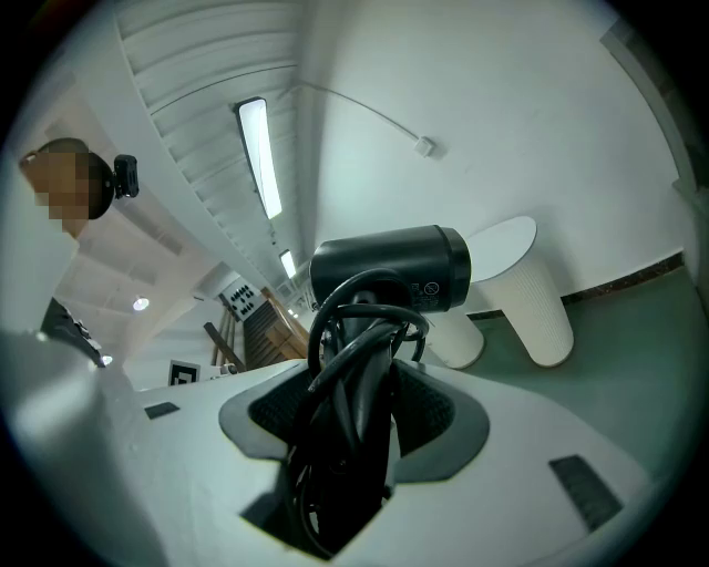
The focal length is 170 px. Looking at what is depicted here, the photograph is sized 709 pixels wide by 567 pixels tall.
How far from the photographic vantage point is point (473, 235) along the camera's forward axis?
949 millimetres

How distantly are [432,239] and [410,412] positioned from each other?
11.7 centimetres

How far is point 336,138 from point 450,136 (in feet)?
3.040

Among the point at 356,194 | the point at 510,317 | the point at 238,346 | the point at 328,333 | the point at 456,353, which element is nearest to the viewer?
the point at 328,333

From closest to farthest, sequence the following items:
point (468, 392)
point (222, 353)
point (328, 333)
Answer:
1. point (468, 392)
2. point (328, 333)
3. point (222, 353)

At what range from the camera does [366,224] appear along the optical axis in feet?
5.652

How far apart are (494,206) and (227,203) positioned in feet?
7.508

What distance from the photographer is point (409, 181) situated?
102.6 centimetres

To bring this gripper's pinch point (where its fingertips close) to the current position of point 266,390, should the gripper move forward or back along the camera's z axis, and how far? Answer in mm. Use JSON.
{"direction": "back", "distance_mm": 43}

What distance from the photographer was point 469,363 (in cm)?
104.1

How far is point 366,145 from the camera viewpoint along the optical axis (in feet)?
3.375

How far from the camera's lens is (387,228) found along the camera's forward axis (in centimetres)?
153.7

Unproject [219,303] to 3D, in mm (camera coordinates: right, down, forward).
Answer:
(-4428, 776, 4570)

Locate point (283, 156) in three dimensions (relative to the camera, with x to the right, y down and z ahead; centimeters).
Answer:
(-79.1, -135.3, 150.1)

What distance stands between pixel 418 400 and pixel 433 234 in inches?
4.39

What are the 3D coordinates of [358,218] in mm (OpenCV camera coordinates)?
(32, -669, 1750)

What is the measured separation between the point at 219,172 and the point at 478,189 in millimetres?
1990

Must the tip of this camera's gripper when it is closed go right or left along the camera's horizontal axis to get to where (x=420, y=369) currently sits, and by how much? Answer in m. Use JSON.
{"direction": "right", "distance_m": 0.046}

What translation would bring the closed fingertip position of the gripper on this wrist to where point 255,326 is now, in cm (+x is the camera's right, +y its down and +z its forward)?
(-298.1, 131.8, 436.7)

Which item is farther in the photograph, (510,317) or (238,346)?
(238,346)

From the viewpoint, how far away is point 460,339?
106.4 centimetres

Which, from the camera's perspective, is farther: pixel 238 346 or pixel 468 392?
pixel 238 346

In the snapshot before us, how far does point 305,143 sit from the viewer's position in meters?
1.401

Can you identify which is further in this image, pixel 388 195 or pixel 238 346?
pixel 238 346

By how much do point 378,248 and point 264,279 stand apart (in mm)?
3547

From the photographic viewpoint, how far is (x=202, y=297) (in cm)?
385.0

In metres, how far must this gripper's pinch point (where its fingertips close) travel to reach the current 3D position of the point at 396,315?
0.045
